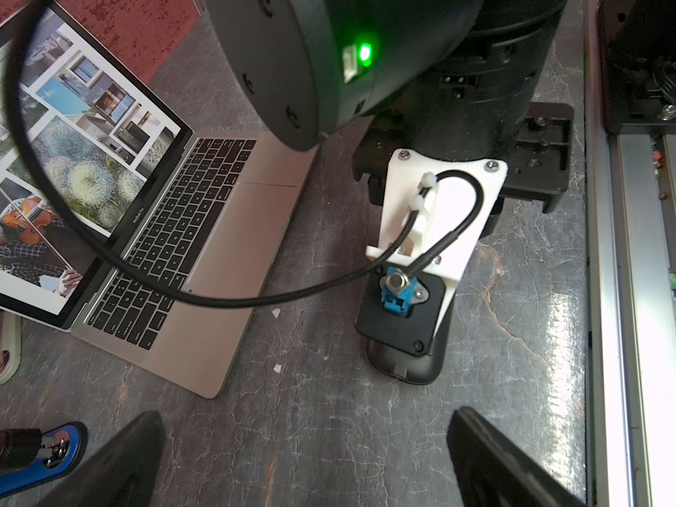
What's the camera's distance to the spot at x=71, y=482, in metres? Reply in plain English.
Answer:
That's 0.060 meters.
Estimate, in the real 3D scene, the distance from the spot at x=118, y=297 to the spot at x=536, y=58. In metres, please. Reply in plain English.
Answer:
Somewhere around 0.397 meters.
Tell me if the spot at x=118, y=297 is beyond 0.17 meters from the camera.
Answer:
yes
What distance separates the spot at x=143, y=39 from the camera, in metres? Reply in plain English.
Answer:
0.584 meters or so.
